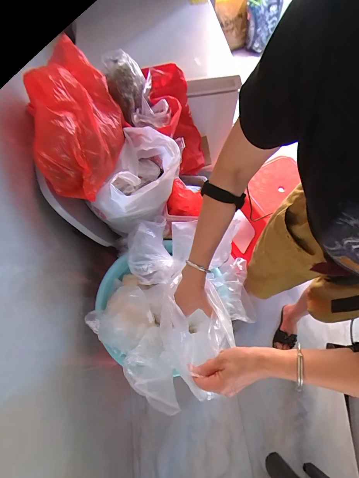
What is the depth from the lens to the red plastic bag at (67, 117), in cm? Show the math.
Edge pixels: (64, 34), (87, 200)
True size across the view ≈ 37.2 cm
Size in pixels = √((87 − 64)² + (200 − 34)²) = 168 px
Focal length ≈ 240 px
Depth = focal length × true size / size in pixels = 240 × 37.2 / 168 = 53.1 cm
